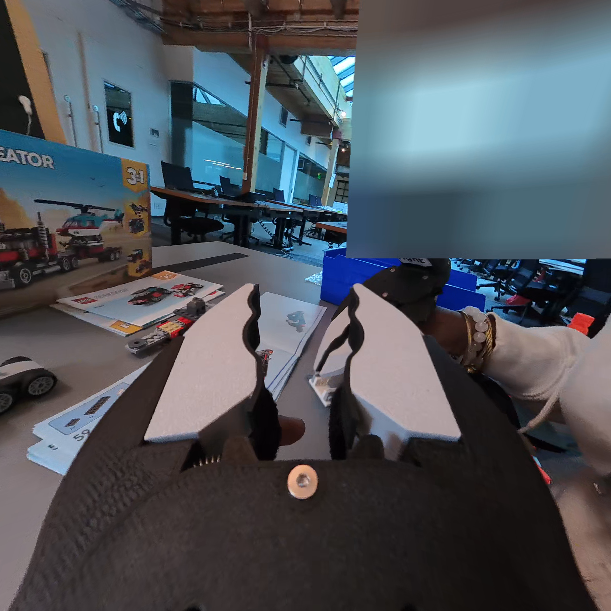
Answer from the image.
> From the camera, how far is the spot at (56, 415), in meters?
In this image, the depth of the spot at (56, 415) is roughly 0.189 m.
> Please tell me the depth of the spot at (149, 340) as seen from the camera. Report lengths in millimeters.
The spot at (149, 340) has a depth from the camera of 276 mm.
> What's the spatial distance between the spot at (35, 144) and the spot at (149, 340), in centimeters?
In the real scene, the spot at (35, 144) and the spot at (149, 340) are separated by 23.8 cm, point to point.
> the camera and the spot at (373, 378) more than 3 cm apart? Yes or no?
Yes.
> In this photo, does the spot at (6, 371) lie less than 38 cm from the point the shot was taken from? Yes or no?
Yes.
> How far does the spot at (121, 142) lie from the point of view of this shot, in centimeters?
The depth of the spot at (121, 142) is 422.4 cm.
